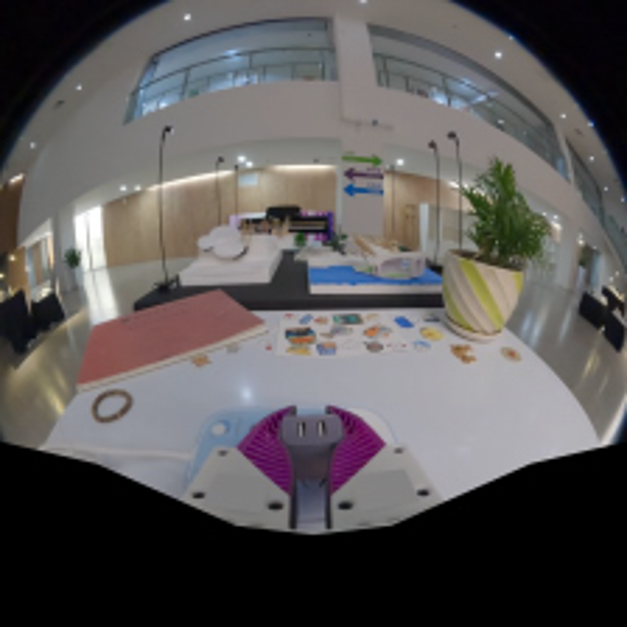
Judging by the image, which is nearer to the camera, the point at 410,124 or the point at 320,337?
the point at 320,337

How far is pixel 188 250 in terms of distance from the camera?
17.590ft

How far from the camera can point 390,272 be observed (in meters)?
0.734

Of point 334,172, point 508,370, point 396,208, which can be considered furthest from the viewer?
point 396,208

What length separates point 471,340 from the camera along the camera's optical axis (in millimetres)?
404

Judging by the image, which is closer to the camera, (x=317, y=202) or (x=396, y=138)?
(x=396, y=138)

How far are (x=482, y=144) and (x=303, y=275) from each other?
4507 millimetres

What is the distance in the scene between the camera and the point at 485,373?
12.02 inches

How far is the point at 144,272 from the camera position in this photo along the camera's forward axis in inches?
168.67

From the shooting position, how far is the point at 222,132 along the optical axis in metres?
2.779

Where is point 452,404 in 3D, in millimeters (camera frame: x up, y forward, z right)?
(-117, 258, 176)

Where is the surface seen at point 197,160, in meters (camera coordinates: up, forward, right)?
(2.888, 3.595, -2.219)

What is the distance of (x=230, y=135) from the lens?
2.833 m

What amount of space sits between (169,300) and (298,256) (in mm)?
675

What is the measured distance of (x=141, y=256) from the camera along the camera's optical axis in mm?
5246

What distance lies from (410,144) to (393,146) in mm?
355

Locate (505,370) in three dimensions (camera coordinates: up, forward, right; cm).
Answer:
(-9.8, 30.4, 32.1)

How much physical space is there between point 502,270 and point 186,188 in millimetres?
6379

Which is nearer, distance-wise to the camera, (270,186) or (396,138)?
(396,138)

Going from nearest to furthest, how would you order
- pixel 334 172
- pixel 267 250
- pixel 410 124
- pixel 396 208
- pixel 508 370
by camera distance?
pixel 508 370 < pixel 267 250 < pixel 410 124 < pixel 334 172 < pixel 396 208

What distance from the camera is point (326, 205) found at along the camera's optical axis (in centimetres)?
522.5

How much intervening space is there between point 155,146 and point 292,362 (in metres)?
4.523

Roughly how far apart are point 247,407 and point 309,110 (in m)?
3.842
